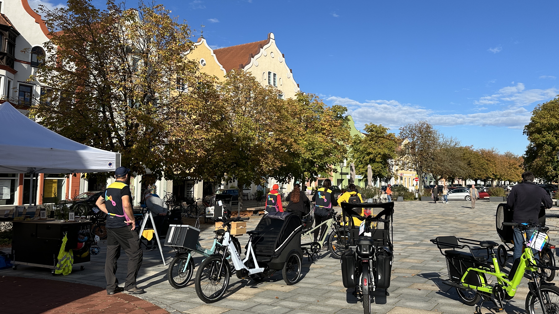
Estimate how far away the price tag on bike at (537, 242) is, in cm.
576.6
